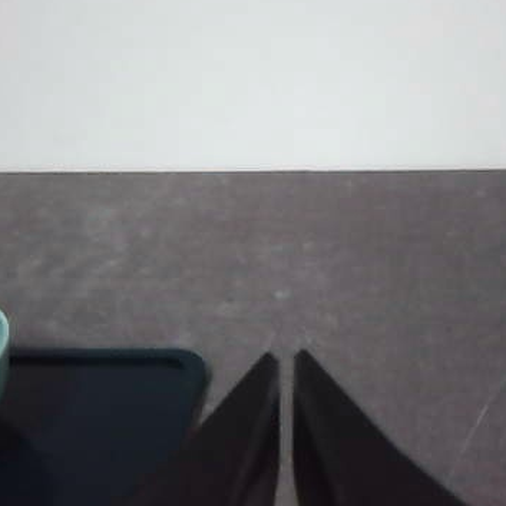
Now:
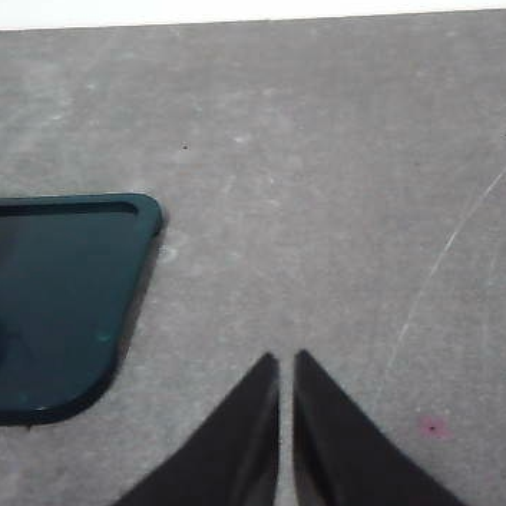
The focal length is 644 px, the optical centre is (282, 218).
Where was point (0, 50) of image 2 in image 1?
[63, 192]
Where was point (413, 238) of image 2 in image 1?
[444, 411]
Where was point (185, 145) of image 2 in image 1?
[229, 298]
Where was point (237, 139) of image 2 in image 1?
[277, 294]
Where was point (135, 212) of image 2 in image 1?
[181, 368]
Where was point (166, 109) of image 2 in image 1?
[213, 259]
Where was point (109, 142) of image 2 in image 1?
[159, 292]
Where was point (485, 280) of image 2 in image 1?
out of view
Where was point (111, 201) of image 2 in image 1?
[159, 356]
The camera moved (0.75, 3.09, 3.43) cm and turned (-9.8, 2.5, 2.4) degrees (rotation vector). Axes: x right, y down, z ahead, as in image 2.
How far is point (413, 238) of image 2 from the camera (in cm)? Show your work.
In image 1: (444, 411)
Lens distortion: small
With the camera's turn undone = (444, 411) rotated by (9.8, -2.5, -2.4) degrees = (415, 288)
Disparity in y = 288 - 238 = 50 px
Pixels from centre = 288 - 218 = 70 px
Depth = (focal length * move down - pixels from centre * move ahead) / disparity = (644 * 3.09 - 70 * 3.43) / 50 = (1989.96 - 240.1) / 50 = 1749.86 / 50 = 35.0 cm
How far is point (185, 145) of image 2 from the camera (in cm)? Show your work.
In image 1: (229, 298)
Lens distortion: small
With the camera's turn undone = (229, 298) rotated by (9.8, -2.5, -2.4) degrees = (202, 190)
Disparity in y = 190 - 145 = 45 px
Pixels from centre = 190 - 218 = -28 px
Depth = (focal length * move down - pixels from centre * move ahead) / disparity = (644 * 3.09 - (-28) * 3.43) / 45 = (1989.96 - (-96.04)) / 45 = 2086 / 45 = 46.4 cm
